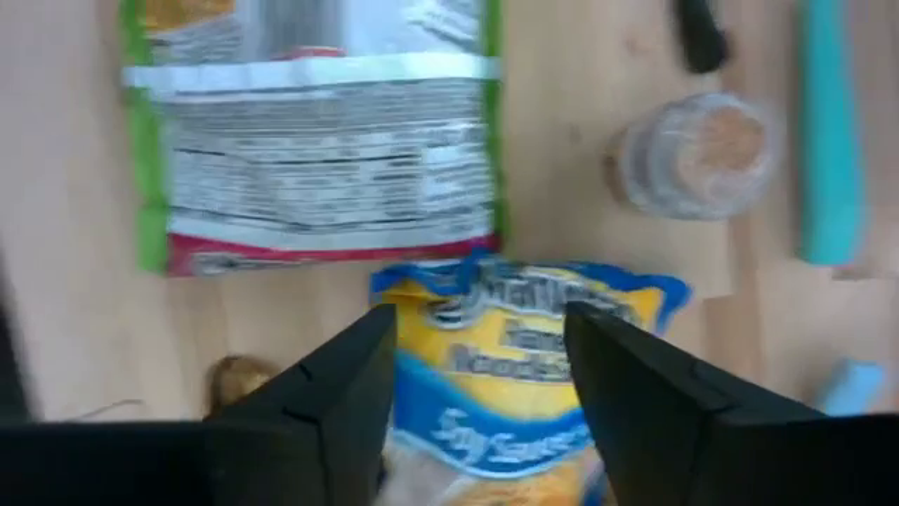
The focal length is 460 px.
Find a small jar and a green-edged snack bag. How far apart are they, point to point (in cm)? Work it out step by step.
Small jar: pixel (697, 155), depth ≈ 13.5 cm
Green-edged snack bag: pixel (316, 134), depth ≈ 14.6 cm
Offset across the image ≈ 11.6 cm
Depth offset = 14.6 − 13.5 = 1.1 cm
Distance = √(offset across the image² + depth offset²) = √(11.6² + 1.1²) = 11.7 cm
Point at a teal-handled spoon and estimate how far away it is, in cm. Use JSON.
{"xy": [829, 127], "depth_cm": 17.8}
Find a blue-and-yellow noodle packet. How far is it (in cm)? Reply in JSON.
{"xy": [523, 357], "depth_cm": 13.8}
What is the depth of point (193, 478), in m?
0.04
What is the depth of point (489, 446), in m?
0.14
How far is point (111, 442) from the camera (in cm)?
3.5
